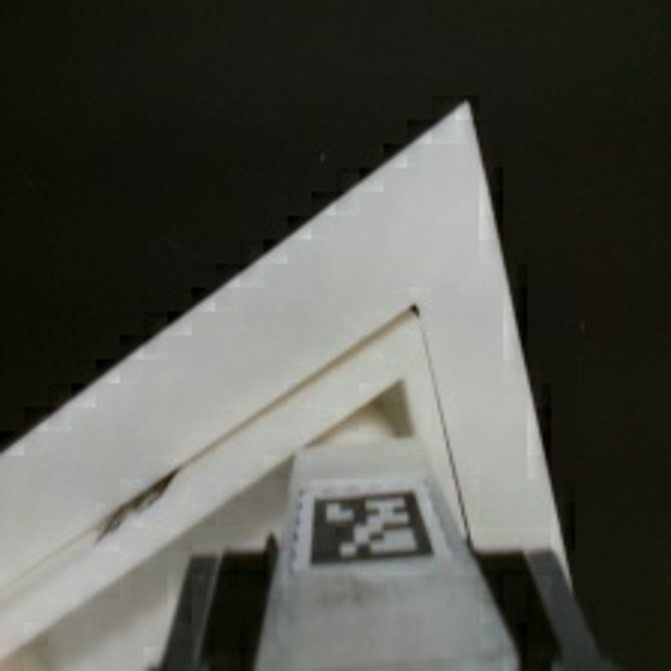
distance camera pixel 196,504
Pixel 196,504 appears at a camera distance of 12.1 centimetres.
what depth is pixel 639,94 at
From where the picture was taken, pixel 639,94 is about 13.2 centimetres away.
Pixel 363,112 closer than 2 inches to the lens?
nope
